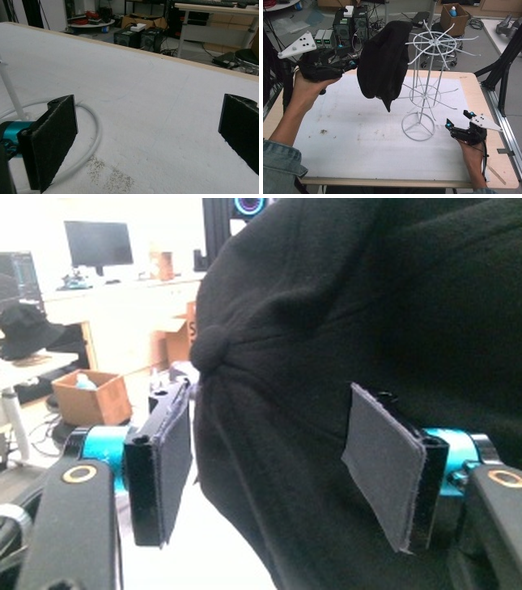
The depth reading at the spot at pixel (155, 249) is 10.2 ft.
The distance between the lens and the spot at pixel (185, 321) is 10.1 ft.
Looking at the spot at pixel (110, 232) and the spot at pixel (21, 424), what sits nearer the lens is the spot at pixel (21, 424).
